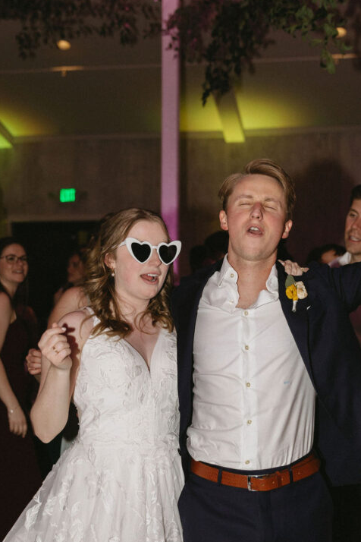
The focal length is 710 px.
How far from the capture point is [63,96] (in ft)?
25.6

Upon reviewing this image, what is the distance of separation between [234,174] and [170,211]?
2267mm

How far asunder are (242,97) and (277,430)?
5.90 metres

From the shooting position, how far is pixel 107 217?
2579 millimetres

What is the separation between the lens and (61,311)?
2694mm

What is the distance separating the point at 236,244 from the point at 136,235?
37 centimetres

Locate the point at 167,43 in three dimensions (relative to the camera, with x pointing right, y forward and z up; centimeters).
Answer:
(-9, 493, 154)

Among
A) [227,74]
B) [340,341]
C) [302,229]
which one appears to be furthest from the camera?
[302,229]

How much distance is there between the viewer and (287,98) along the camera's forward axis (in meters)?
7.44

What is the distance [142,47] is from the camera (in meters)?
6.57

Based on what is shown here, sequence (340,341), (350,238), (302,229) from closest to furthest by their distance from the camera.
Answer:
(340,341) < (350,238) < (302,229)

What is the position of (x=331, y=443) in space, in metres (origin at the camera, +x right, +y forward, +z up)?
(0.48, 2.22, -0.55)

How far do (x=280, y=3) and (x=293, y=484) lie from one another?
203 centimetres

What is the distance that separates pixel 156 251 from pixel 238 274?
285mm

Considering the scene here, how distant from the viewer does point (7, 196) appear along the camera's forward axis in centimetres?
911

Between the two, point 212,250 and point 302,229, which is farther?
point 302,229

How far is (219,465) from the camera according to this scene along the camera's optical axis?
211cm

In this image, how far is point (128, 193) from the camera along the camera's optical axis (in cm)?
884

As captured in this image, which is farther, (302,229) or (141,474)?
(302,229)

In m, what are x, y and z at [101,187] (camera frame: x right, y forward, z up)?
(-0.97, 8.88, 1.02)

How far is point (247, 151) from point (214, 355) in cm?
661

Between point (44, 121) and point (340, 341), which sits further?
point (44, 121)

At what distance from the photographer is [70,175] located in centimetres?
894
